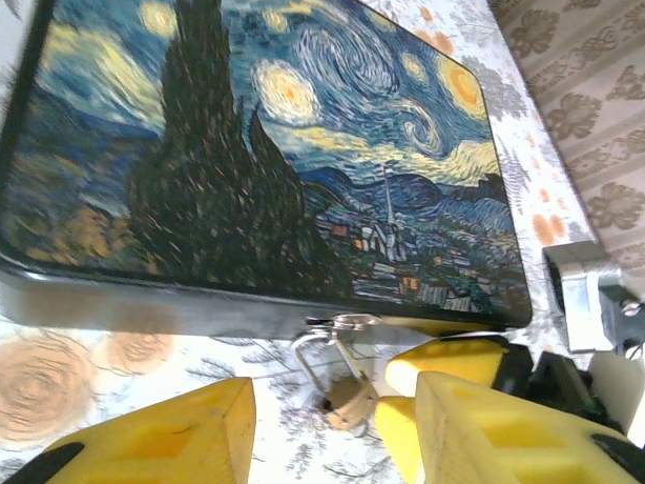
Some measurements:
larger camera distance the padlock at (352, 401) or the starry-night box at (251, 149): padlock
farther object (the spot at pixel (543, 80) | the spot at pixel (70, 94)): spot at pixel (543, 80)
farther one between the spot at pixel (302, 235) and the spot at pixel (413, 362): spot at pixel (413, 362)
the spot at pixel (413, 155) depth estimate (cm): 21
lens-to-spot at pixel (54, 430) distance (cm): 16
range to the spot at pixel (123, 16) (cm): 14
straight-line distance the starry-night box at (251, 149) to the padlock at (352, 401) (cm): 14
